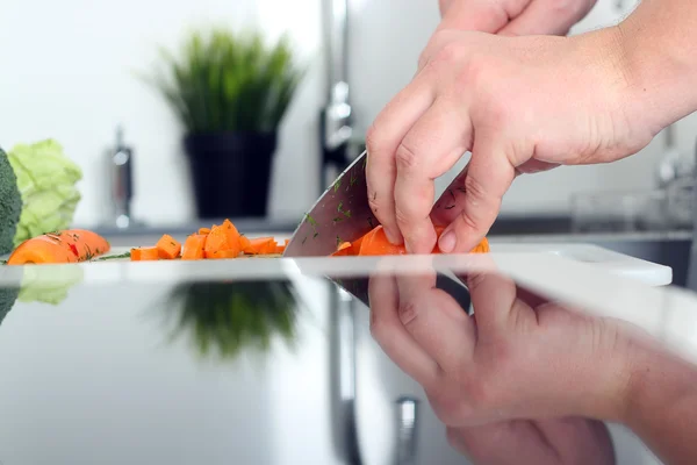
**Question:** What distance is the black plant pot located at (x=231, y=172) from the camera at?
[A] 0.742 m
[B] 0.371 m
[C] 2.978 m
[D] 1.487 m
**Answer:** D

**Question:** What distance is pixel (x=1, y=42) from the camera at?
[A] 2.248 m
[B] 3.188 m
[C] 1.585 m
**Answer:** C

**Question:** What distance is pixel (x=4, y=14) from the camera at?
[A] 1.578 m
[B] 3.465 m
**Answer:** A

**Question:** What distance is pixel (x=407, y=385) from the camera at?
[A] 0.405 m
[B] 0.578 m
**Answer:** A

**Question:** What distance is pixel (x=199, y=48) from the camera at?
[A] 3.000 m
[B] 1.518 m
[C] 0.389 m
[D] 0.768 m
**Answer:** B

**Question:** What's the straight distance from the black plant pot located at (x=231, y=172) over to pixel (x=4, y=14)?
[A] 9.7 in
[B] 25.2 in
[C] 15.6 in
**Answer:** C

